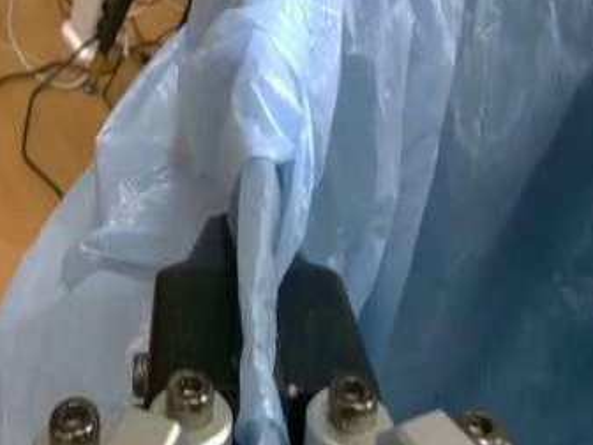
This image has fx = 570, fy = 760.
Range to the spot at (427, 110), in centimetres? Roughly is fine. 17cm
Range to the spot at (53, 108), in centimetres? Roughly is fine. 116cm
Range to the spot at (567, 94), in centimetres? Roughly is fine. 19cm
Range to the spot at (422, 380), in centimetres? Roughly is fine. 23cm
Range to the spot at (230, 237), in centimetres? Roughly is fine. 11cm
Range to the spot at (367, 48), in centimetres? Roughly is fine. 15cm
